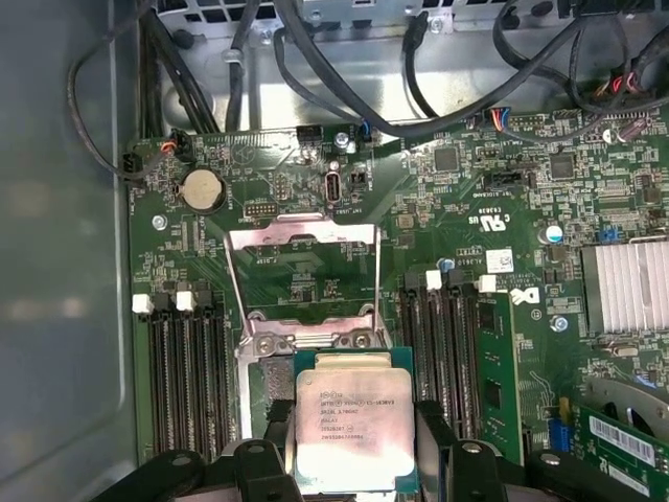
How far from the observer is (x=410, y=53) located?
0.218 metres

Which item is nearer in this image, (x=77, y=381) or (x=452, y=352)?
(x=77, y=381)

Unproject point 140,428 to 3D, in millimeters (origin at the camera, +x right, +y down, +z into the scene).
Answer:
(-94, 84, 201)

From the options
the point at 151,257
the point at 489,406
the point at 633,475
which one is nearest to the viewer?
the point at 633,475

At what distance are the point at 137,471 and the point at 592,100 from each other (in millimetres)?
243

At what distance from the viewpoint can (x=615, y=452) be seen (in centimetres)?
15.8

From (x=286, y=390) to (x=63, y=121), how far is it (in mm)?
152

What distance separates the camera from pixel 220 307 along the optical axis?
20.4 cm

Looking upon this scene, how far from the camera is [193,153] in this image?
212 millimetres

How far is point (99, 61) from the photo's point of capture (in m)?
0.195

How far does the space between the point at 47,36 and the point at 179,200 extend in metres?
0.083

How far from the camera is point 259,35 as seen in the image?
0.226m

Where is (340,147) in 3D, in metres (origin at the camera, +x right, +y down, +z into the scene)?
(0.004, -0.054, 0.210)

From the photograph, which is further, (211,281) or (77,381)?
(211,281)

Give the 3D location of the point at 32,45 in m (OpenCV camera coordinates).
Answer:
(-0.111, -0.078, 0.153)

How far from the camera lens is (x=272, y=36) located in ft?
0.740

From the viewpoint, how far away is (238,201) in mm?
209

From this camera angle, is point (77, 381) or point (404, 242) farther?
point (404, 242)

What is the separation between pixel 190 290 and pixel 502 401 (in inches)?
6.03

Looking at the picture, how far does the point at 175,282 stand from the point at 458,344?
142 mm

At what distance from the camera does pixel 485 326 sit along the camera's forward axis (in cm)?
18.7

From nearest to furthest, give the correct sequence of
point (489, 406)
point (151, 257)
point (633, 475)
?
1. point (633, 475)
2. point (489, 406)
3. point (151, 257)

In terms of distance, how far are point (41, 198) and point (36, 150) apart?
0.017 meters
